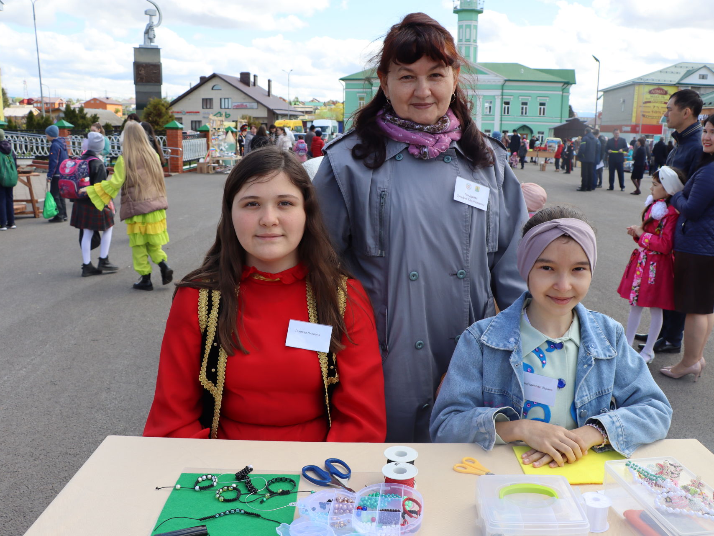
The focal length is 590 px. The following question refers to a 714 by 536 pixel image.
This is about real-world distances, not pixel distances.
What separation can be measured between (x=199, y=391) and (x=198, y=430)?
0.44ft

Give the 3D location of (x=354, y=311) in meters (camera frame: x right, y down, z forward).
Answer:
(-0.01, 0.16, 2.17)

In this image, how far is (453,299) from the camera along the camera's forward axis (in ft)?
7.46

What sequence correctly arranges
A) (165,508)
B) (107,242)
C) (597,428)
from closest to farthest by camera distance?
(165,508)
(597,428)
(107,242)

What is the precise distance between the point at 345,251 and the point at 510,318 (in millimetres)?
761

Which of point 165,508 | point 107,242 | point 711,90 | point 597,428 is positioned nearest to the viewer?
point 165,508

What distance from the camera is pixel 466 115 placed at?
7.91ft

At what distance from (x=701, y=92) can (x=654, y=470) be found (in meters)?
60.8

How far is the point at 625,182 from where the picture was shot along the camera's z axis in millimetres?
22455

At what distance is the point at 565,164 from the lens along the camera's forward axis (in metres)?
28.3

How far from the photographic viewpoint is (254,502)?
150 centimetres

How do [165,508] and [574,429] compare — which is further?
[574,429]

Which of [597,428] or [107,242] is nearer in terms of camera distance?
[597,428]

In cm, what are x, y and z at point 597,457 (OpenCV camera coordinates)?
(71, 56, 172)

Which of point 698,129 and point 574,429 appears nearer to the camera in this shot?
point 574,429

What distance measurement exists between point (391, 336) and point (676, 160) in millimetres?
4028

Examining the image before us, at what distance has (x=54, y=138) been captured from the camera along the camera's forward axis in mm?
11269

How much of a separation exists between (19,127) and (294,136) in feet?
45.8

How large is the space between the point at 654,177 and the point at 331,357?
3857mm

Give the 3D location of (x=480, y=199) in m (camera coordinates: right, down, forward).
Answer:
(0.48, -0.26, 2.27)

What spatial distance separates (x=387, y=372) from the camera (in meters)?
2.29

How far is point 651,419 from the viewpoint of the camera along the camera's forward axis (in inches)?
70.2

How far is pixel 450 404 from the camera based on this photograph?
194cm
